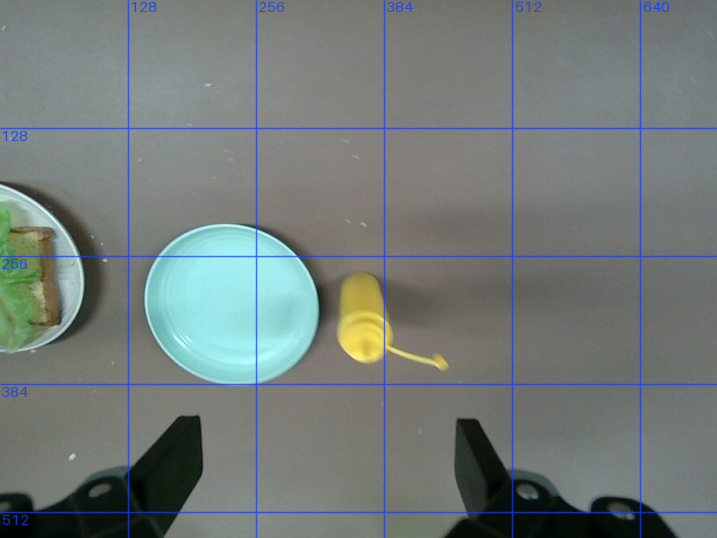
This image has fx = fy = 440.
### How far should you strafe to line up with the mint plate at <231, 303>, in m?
About 0.14 m to the left.

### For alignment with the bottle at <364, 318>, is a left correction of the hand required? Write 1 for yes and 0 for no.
0

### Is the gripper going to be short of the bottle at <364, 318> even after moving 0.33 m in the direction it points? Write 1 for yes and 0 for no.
0

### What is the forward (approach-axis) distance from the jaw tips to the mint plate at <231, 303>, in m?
About 0.36 m along the axis.

